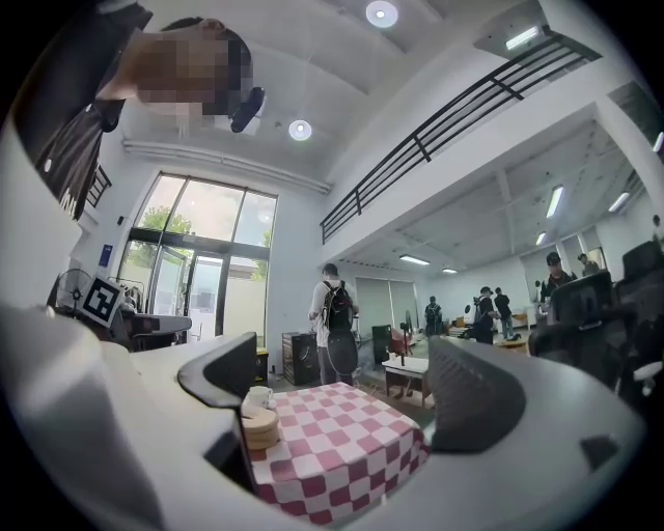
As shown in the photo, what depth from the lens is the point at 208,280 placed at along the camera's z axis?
276.7cm

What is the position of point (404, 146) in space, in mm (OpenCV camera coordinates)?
(1084, -1882, 2110)

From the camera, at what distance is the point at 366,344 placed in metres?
3.347

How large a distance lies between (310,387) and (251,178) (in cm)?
485.3

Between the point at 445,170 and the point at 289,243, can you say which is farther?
the point at 289,243

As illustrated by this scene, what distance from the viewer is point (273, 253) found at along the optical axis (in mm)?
3467

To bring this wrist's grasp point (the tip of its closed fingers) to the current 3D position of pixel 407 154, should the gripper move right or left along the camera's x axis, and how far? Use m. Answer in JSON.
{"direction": "right", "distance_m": 1.117}

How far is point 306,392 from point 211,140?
18.962 feet

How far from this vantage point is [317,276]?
3865 mm

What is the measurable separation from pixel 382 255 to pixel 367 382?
2888 mm

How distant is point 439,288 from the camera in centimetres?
556.3

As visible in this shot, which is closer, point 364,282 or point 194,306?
point 194,306

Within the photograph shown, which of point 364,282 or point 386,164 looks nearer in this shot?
point 386,164

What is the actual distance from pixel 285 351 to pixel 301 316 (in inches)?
38.12

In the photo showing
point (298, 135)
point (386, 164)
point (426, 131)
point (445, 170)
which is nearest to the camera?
point (445, 170)

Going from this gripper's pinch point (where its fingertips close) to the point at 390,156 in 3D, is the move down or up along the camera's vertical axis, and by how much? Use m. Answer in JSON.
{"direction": "up", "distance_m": 1.841}

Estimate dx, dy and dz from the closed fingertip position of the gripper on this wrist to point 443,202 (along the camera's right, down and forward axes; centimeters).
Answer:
(151.7, -89.6, 180.6)

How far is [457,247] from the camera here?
132.82 inches

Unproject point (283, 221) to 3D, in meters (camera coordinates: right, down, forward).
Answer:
(-1.389, -1.037, 3.839)

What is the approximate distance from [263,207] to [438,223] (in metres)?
4.134

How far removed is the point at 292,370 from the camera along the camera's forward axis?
7.211ft

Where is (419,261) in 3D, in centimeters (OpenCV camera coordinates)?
(195.4, 0.6, 349.1)

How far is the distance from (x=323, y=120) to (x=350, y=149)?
1272 mm

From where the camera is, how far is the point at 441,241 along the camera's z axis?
10.170ft

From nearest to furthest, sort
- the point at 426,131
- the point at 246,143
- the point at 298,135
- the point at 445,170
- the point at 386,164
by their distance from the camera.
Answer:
the point at 445,170 < the point at 426,131 < the point at 386,164 < the point at 298,135 < the point at 246,143

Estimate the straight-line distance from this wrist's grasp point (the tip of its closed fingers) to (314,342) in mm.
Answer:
2821

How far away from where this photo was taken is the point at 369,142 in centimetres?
297.2
